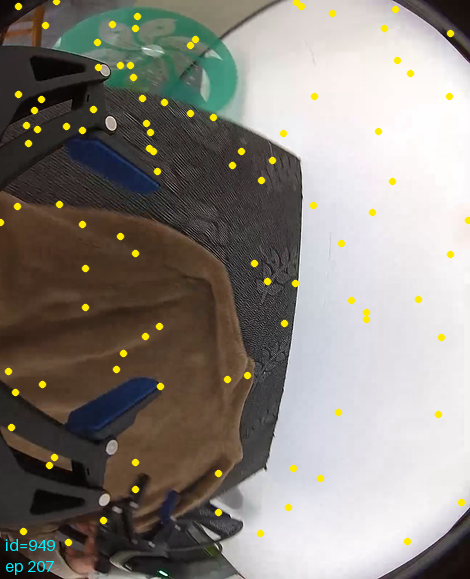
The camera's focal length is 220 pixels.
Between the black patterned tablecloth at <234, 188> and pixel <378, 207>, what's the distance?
9.0 inches.
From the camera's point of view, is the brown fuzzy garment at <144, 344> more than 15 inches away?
No.
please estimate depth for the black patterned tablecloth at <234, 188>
10.2 inches.
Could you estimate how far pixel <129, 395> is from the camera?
3.4 inches.
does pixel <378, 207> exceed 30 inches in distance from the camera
No.
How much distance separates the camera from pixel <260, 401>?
14.4 inches.
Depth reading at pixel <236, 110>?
17.1 inches.
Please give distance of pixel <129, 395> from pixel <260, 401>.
13.4 inches.
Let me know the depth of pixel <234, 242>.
10.7 inches.
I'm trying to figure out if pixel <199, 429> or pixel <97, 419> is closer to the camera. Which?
Pixel <97, 419>.
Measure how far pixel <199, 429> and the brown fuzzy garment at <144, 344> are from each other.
6.5 inches.
